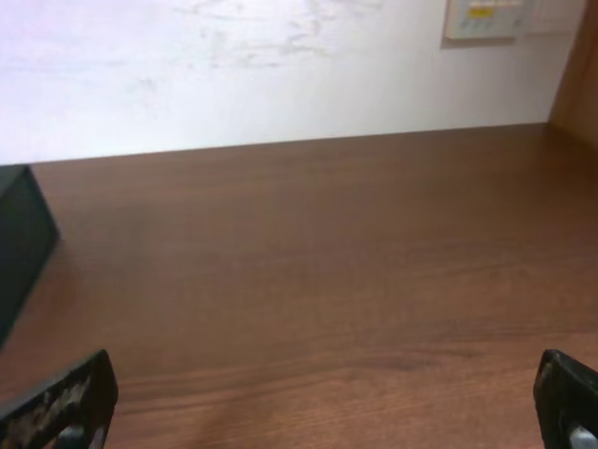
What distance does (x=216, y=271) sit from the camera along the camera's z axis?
383 millimetres

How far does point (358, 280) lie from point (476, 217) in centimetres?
17.6

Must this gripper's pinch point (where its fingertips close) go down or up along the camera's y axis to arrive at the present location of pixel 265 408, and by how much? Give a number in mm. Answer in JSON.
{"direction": "down", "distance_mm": 87}

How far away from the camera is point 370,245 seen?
16.06 inches

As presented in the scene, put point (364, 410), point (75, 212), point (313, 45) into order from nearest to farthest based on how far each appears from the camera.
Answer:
point (364, 410) < point (75, 212) < point (313, 45)

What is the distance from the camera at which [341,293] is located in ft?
1.159

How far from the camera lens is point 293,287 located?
1.187 ft

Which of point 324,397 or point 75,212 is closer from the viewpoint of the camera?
point 324,397

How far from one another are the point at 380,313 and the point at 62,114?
1.612 feet

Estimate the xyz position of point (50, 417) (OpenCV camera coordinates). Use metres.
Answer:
(-0.042, 0.032, 0.071)

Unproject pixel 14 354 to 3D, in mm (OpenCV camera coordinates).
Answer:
(-210, 96, 314)

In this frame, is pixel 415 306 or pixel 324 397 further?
pixel 415 306

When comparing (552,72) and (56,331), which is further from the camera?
(552,72)

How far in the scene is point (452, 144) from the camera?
0.612 m

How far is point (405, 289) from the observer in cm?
35.3

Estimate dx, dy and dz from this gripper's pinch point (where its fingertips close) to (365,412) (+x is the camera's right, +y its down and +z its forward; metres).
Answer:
(0.037, 0.088, 0.167)

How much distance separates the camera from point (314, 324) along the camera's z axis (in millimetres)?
325

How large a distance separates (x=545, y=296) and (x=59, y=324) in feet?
1.342

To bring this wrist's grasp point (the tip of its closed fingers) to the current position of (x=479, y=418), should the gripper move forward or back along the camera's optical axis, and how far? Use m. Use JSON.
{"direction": "forward", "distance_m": 0.160}

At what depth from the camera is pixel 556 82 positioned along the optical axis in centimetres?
64.8

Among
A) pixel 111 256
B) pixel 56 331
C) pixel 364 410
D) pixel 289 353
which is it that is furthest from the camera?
pixel 111 256

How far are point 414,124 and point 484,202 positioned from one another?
8.90 inches

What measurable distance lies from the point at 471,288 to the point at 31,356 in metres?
0.356

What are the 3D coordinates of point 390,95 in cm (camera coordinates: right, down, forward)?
(14.2, -19.9, 61.3)

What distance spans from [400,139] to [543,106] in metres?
0.279

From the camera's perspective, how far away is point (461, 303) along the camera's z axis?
338mm

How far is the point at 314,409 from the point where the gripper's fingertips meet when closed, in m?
0.192
